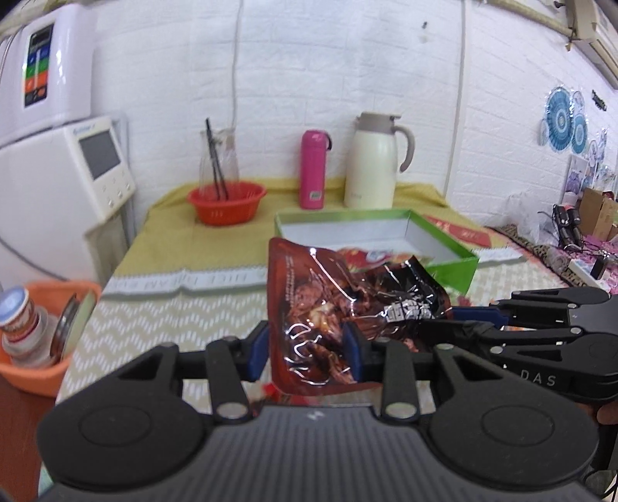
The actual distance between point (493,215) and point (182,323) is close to 113.6 centimetres.
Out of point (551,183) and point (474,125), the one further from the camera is point (551,183).
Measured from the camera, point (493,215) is 100.4 centimetres away.
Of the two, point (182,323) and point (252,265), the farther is point (252,265).
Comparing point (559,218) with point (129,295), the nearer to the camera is point (129,295).
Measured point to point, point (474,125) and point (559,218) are 57.5 centimetres apart.
